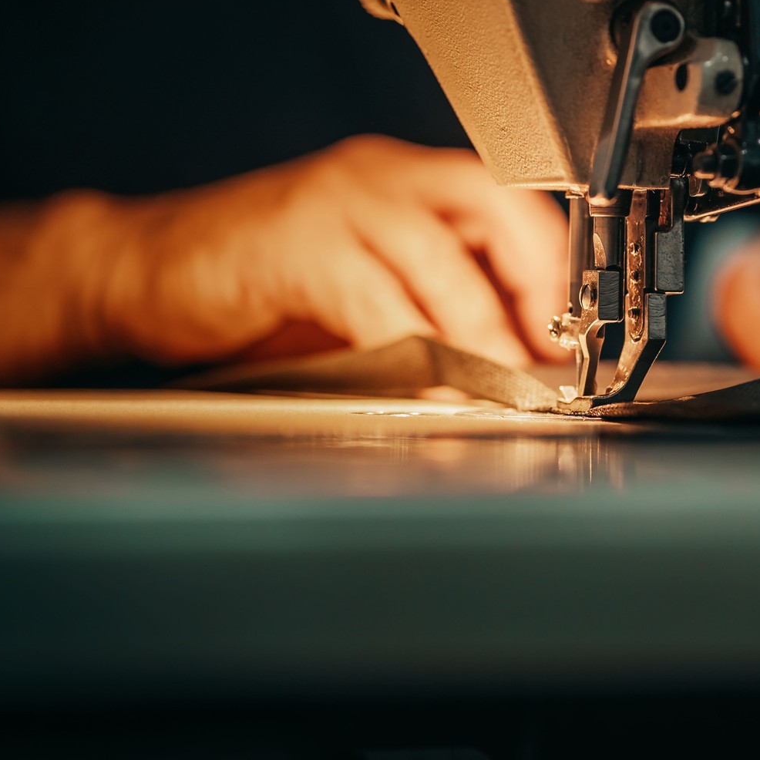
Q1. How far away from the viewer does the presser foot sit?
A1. 48.3 cm

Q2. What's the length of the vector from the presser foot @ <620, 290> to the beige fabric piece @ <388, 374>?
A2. 9.0 cm

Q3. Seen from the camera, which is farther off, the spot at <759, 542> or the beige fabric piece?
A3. the beige fabric piece

